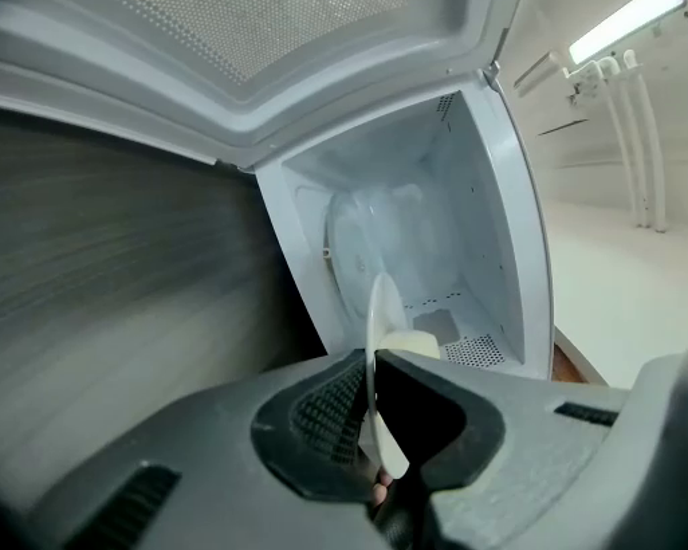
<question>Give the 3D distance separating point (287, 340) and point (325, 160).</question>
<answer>0.201 meters.</answer>
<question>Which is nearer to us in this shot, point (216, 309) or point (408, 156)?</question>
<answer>Point (216, 309).</answer>
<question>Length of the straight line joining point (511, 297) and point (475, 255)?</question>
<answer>0.138 meters.</answer>
